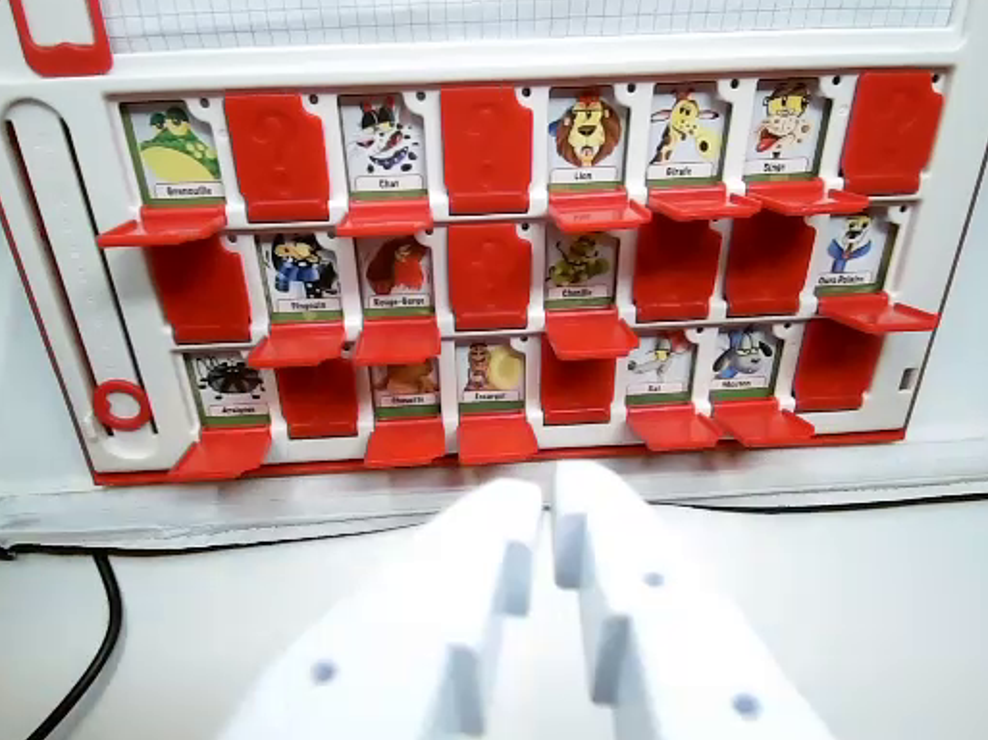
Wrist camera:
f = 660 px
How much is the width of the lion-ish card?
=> 2.4 cm
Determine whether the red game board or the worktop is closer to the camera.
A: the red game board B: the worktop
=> A: the red game board
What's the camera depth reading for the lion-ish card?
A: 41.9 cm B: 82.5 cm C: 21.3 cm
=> C: 21.3 cm
